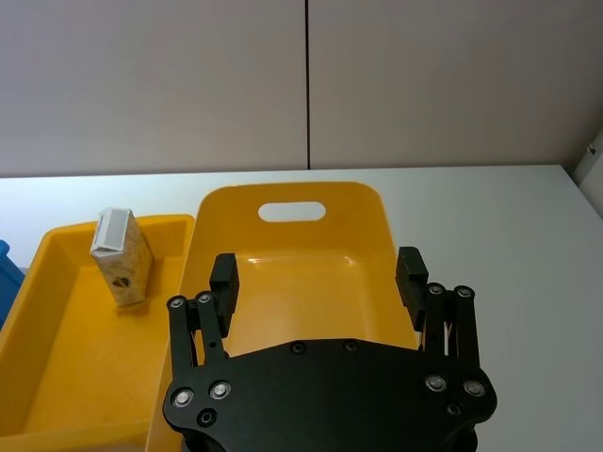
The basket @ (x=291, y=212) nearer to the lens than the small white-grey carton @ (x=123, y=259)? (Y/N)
N
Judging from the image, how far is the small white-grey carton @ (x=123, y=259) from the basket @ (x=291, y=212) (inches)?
The Euclidean distance from the small white-grey carton @ (x=123, y=259) to the basket @ (x=291, y=212) measures 10.0 inches.
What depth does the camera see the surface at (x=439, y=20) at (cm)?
From where the picture was taken, the surface at (x=439, y=20) is about 44.4 centimetres away.
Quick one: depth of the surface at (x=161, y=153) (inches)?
The z-distance from the camera to the surface at (x=161, y=153) is 24.0 inches.
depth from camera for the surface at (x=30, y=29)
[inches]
The estimated depth of the surface at (x=30, y=29) from the camera is 18.2 inches.
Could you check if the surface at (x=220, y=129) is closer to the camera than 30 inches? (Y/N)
Y
